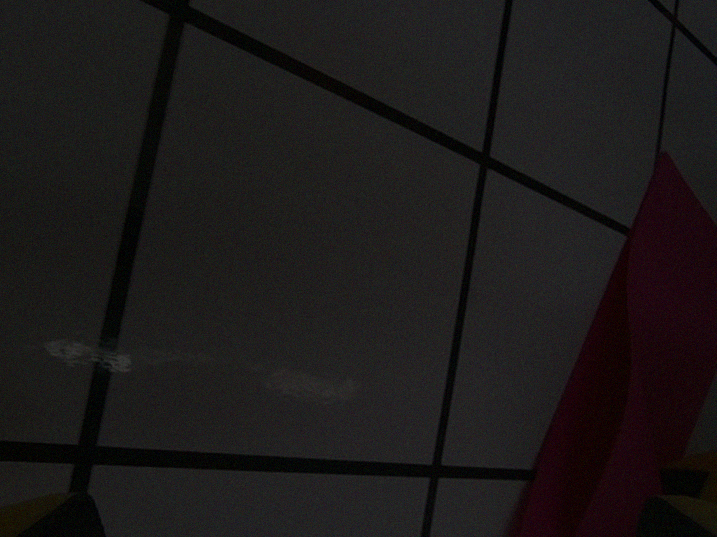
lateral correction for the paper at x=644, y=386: right: 12 cm
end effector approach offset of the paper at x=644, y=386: 13 cm
